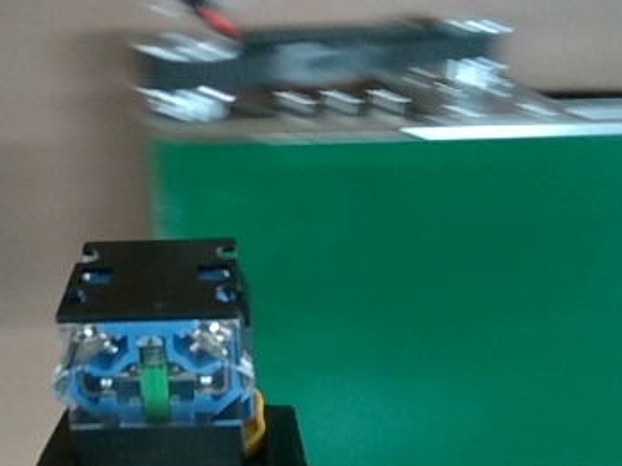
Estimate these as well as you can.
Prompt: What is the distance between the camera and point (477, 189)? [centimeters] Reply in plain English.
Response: From where the picture was taken, point (477, 189) is about 22.8 cm away.

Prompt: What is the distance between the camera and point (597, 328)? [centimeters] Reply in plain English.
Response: From where the picture was taken, point (597, 328) is about 26.5 cm away.

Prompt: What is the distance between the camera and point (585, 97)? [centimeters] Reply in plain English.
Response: From where the picture was taken, point (585, 97) is about 30.2 cm away.

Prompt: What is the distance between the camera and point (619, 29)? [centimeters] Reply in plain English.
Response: From where the picture was taken, point (619, 29) is about 29.1 cm away.

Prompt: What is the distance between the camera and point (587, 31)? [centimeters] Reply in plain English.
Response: From where the picture was taken, point (587, 31) is about 28.8 cm away.

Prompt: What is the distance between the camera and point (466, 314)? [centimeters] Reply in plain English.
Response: From where the picture was taken, point (466, 314) is about 25.1 cm away.

